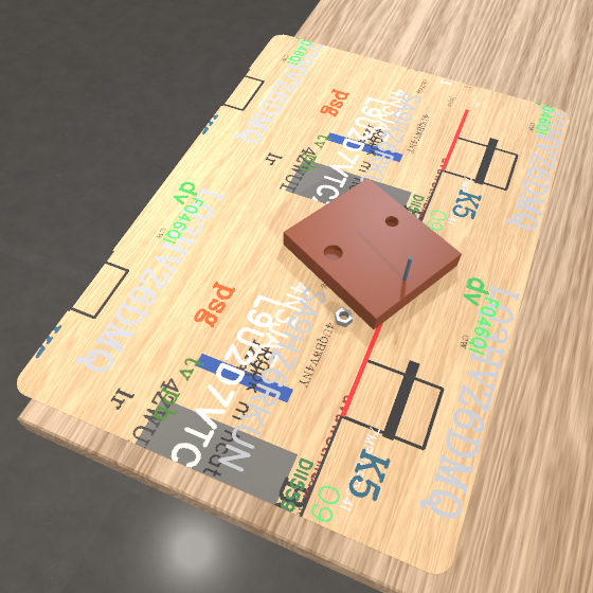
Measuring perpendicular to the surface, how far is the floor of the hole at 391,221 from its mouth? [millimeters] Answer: 9 mm
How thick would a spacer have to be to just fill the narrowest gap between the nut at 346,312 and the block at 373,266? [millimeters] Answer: 6 mm
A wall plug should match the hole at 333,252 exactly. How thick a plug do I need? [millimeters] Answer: 20 mm
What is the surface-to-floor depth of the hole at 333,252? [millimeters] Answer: 7 mm
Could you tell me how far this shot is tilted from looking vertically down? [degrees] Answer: 34 deg
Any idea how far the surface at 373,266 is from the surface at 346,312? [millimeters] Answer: 57 mm
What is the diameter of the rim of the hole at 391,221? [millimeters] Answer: 15 mm
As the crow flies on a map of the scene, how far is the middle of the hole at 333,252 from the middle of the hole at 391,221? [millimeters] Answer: 78 mm
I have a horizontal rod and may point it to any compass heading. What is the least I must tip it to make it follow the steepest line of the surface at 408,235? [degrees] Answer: 0 deg
